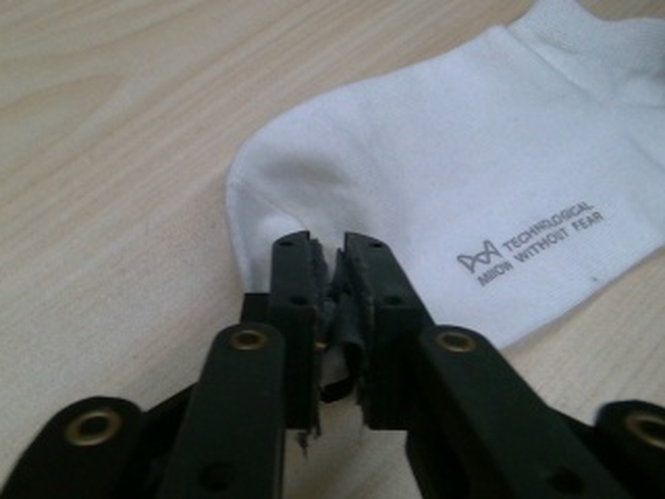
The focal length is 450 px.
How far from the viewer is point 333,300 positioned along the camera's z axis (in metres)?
0.09

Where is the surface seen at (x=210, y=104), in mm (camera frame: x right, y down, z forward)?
(-38, -45, 137)

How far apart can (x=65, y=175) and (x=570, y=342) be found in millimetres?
143

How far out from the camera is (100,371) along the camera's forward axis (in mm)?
101

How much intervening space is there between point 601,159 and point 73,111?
153mm

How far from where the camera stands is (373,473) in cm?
10.1

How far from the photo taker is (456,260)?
107mm

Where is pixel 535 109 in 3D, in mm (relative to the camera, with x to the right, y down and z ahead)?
(58, -40, 136)

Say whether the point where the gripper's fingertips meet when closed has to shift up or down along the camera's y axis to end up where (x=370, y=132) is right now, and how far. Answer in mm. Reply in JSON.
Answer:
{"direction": "up", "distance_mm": 38}

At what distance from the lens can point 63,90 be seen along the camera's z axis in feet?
0.43

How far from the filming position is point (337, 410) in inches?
3.89

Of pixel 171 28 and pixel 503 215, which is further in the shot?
pixel 171 28

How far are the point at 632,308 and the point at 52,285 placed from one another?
0.15 m

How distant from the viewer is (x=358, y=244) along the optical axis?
0.309 feet

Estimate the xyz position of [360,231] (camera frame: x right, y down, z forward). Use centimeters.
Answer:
(0.6, -0.4, 10.5)

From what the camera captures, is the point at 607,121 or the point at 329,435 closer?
the point at 329,435

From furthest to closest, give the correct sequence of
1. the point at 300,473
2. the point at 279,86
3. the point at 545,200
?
the point at 279,86
the point at 545,200
the point at 300,473

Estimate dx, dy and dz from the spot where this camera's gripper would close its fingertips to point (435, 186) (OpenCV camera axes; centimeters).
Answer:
(2.7, -2.3, 0.3)

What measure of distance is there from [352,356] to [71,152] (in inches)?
3.96

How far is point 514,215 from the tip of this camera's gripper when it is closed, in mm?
49

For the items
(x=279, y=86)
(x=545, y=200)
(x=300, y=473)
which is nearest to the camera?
(x=300, y=473)

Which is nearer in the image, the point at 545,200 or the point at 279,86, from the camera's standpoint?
the point at 545,200

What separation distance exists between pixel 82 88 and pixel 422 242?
11.3 cm

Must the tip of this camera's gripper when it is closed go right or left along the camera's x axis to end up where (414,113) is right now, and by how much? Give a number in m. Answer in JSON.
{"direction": "right", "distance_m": 0.024}

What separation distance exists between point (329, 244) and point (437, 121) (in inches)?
1.97

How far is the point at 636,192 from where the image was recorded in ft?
0.43

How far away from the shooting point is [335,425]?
10.0 cm
